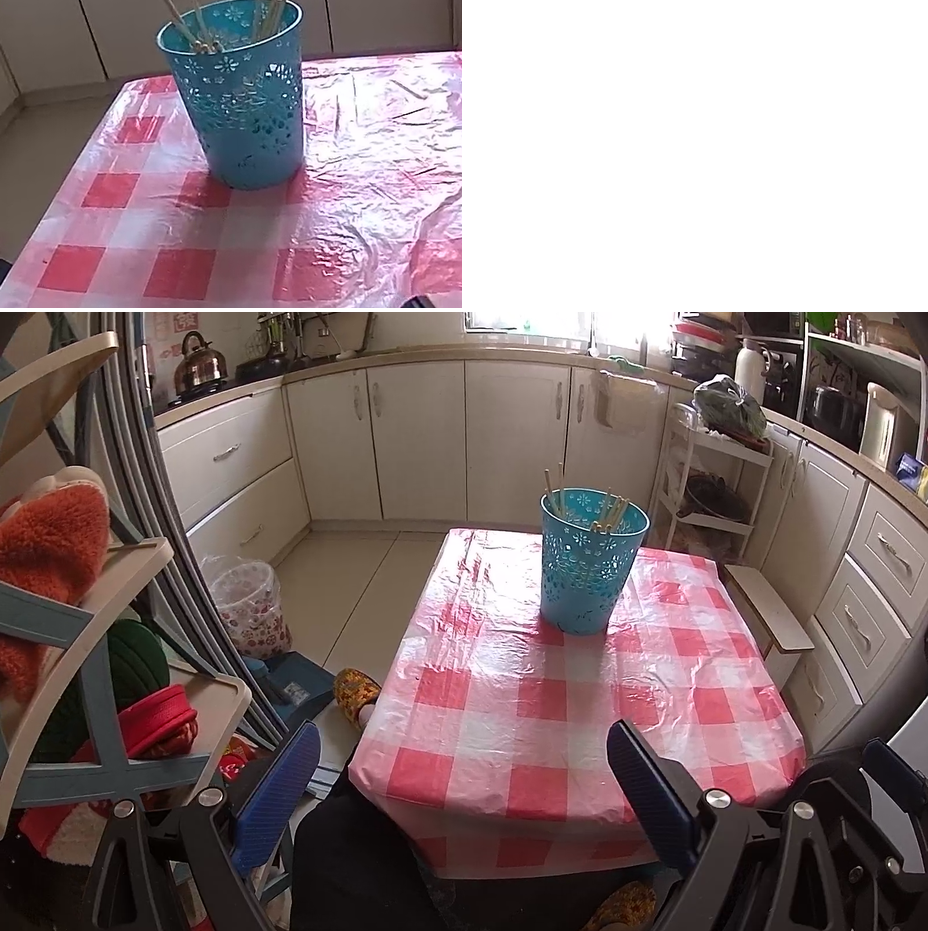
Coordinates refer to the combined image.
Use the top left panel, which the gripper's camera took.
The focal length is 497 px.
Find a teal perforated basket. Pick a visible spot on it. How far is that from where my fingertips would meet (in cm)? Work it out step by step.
Where the fingertips would meet: pixel (200, 304), depth ≈ 12.9 cm
Teal perforated basket: pixel (243, 96), depth ≈ 42.2 cm
Ahead = object depth − fingertip depth = 42.2 − 12.9 = 29.3 cm
Right of the fingertips ≈ 3.9 cm
Down from the fingertips ≈ -9.8 cm
Distance = √(ahead² + right² + down²) = √(29.3² + 3.9² + (-9.8)²) = 31.1 cm
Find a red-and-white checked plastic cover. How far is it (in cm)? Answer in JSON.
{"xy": [326, 265], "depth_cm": 39.5}
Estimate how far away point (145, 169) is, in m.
0.562
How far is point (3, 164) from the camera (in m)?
1.521
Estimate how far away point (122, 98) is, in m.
0.697
